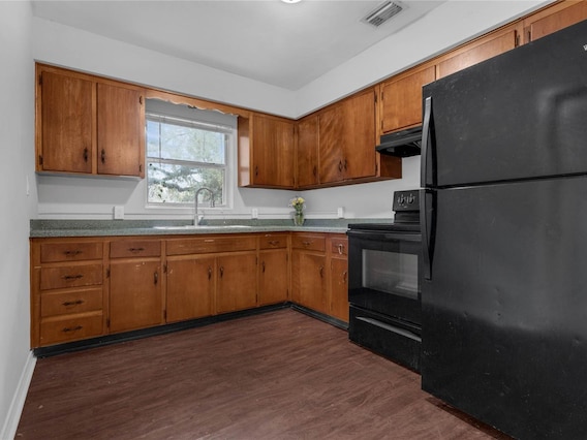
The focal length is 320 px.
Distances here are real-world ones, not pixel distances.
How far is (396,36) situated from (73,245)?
128 inches

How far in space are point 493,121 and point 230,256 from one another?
2554 mm

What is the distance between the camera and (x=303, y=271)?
11.6ft

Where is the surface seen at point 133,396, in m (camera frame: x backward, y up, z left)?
(-1.91, -1.03, 0.93)

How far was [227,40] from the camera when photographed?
3033 mm

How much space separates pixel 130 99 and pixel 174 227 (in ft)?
4.21

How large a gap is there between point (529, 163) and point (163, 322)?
9.60 ft

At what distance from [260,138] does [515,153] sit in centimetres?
292

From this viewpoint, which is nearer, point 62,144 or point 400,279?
point 400,279

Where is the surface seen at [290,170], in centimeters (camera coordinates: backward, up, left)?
(-414, 63, 3)

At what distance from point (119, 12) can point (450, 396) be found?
3.54 meters

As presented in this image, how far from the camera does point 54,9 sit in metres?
2.62

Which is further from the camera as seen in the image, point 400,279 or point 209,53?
point 209,53

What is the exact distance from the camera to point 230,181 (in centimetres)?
404

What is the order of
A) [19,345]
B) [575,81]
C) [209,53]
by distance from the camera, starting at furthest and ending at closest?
1. [209,53]
2. [19,345]
3. [575,81]

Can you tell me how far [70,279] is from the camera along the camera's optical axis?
8.46 ft

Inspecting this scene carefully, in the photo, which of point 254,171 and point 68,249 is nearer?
point 68,249

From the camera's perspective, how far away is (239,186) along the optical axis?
402 centimetres

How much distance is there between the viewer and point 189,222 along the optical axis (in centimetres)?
367

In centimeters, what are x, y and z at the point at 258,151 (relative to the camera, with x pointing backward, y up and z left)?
(-389, 82, 41)

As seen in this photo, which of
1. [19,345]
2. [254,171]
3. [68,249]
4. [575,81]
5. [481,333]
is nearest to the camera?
[575,81]

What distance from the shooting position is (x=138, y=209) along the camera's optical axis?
3386 millimetres

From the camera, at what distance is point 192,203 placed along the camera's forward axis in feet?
12.4
